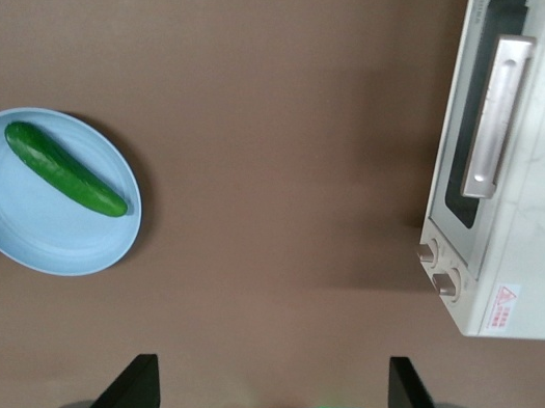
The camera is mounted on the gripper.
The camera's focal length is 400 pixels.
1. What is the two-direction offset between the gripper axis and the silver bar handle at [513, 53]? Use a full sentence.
The sideways and vertical offset from the gripper's axis to the silver bar handle at [513, 53] is 17.1 cm right and 16.3 cm up.
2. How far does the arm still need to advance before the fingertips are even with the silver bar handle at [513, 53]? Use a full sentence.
Along where the gripper points, the separation between its tips and the silver bar handle at [513, 53] is 17.9 cm.
